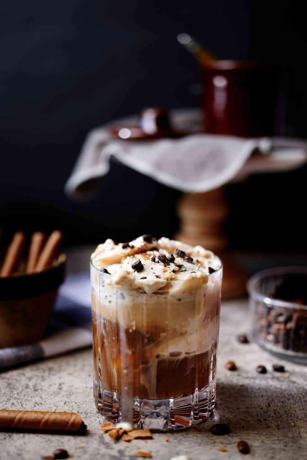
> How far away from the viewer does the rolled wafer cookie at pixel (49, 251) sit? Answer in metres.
Close to 0.700 m.
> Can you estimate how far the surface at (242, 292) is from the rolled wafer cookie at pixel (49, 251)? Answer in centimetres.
22.0 cm
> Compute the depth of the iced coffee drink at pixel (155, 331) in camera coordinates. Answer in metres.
It's roughly 0.549 m from the lens.
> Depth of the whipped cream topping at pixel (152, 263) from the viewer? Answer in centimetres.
It's roughly 56.7 cm from the lens.
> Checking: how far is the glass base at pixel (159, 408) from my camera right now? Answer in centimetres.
Its depth is about 56.3 cm.
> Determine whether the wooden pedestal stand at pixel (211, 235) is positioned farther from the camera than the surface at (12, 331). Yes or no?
Yes
